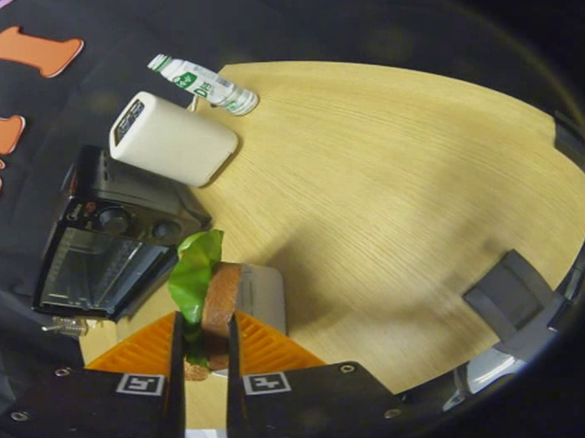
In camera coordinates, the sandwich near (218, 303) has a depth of 12.8 centimetres.
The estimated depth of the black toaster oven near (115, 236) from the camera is 27.6 centimetres.
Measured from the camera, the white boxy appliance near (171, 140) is 31.8 centimetres away.
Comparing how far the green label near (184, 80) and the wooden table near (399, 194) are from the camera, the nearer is the wooden table.
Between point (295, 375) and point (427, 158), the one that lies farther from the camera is point (427, 158).
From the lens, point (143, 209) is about 27.8 centimetres away.
